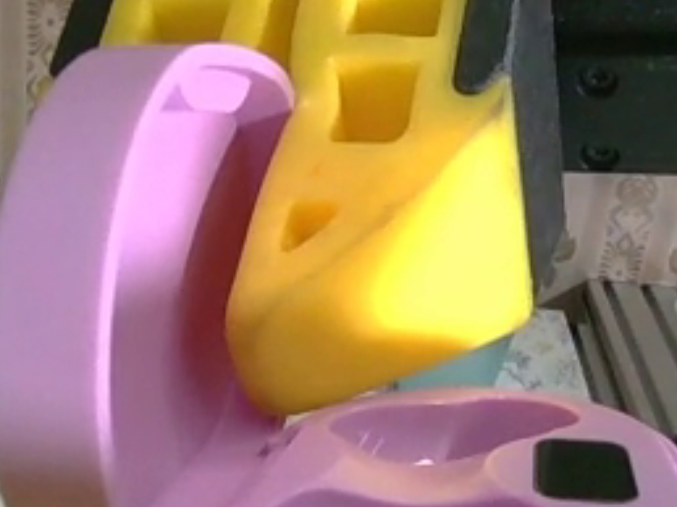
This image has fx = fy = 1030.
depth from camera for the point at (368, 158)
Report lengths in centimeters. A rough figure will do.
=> About 10 cm.
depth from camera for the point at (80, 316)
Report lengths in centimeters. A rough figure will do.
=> About 7 cm.
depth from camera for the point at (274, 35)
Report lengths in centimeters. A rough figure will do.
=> About 12 cm.
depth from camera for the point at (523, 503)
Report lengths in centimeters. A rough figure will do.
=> About 8 cm.
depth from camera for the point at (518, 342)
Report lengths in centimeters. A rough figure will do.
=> About 66 cm.
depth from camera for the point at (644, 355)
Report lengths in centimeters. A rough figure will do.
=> About 66 cm.
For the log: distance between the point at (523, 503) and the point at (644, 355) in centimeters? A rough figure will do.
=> About 61 cm.
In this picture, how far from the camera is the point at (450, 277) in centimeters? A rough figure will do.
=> About 10 cm.
